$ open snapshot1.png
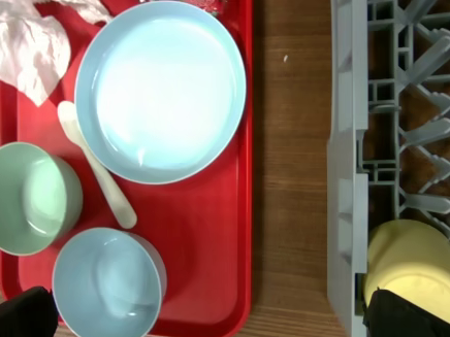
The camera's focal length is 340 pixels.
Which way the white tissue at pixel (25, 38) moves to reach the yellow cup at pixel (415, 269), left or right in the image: right.
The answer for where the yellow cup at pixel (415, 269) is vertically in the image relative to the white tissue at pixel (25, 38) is down.
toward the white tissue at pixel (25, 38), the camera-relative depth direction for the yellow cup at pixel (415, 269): farther
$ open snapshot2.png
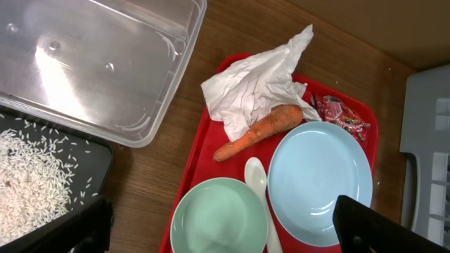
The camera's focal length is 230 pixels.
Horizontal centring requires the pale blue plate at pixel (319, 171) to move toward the left.
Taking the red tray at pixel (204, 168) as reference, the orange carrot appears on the right side in the photo.
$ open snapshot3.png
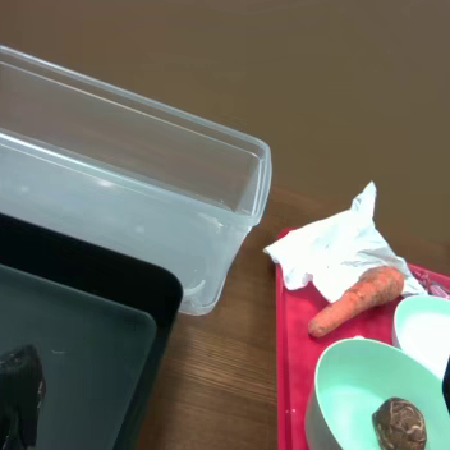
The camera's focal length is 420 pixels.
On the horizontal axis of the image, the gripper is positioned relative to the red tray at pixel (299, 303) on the left.
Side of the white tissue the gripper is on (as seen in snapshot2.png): left
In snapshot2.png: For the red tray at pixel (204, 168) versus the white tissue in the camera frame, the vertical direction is down.
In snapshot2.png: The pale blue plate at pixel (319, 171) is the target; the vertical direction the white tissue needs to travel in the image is down.
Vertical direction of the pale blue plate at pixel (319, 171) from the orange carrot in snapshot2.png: down
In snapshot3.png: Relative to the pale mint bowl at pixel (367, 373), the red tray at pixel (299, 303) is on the left in the image.
